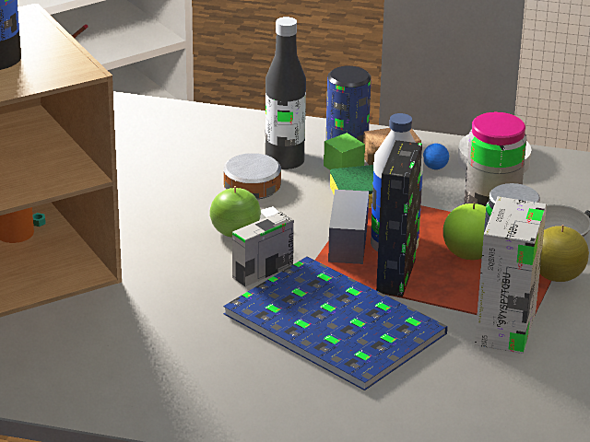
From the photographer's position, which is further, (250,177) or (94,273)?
(250,177)

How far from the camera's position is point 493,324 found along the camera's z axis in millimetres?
2221

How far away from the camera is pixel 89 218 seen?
7.857 feet

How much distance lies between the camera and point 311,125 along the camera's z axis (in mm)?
2749

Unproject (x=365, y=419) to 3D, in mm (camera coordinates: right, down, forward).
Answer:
(86, 241, 2117)

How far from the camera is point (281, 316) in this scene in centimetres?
227.8

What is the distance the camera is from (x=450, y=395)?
2.160 m

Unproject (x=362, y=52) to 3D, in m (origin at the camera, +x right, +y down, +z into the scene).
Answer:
(0.198, -0.491, 5.092)

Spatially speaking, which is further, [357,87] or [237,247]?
[357,87]

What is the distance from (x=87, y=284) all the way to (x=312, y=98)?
8.370ft

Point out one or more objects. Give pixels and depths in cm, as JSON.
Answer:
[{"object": "can", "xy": [348, 102], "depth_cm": 262.1}, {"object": "box", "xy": [263, 249], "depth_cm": 234.9}]

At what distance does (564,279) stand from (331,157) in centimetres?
44.3

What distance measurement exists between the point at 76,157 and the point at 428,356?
53.8 centimetres

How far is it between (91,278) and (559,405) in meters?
0.654

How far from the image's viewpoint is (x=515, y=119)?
8.100ft

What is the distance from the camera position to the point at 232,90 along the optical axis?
4878 millimetres

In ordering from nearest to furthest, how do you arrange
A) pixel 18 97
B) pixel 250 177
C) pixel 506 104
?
pixel 18 97 → pixel 250 177 → pixel 506 104

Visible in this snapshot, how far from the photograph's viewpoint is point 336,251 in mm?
2399
